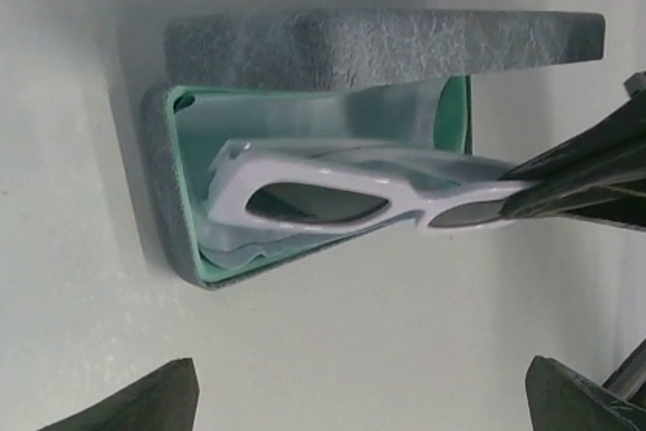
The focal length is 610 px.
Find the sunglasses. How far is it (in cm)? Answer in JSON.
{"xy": [332, 191], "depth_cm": 20.7}
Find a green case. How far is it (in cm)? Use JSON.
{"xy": [183, 214], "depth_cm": 19.2}
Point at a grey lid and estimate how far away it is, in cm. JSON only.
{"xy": [377, 42], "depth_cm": 14.4}
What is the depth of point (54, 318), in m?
0.18
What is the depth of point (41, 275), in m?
0.18
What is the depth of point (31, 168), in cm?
17.0
